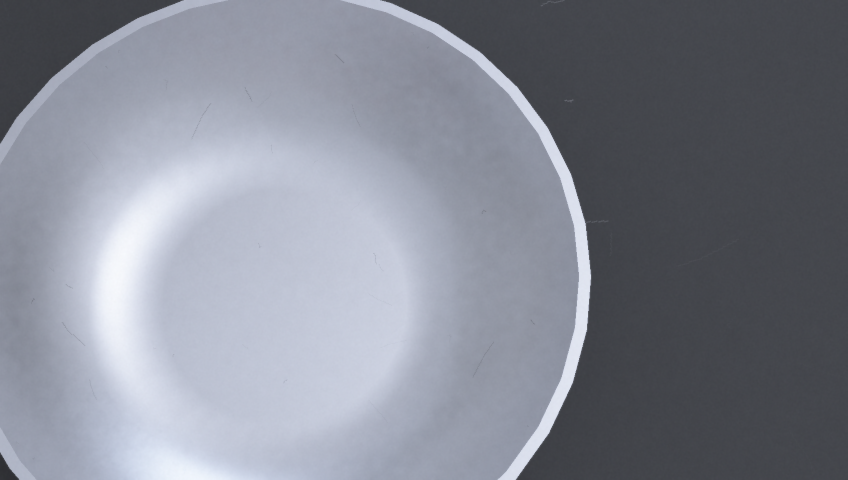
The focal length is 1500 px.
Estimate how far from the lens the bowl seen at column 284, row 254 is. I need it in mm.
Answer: 417 mm from the camera.
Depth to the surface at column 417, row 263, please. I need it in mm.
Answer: Its depth is about 416 mm.
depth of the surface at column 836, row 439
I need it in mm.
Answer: Estimated at 405 mm.
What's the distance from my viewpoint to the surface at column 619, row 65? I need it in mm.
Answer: That's 439 mm.
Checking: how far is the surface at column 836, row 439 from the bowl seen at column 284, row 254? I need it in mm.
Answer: I'd say 159 mm.
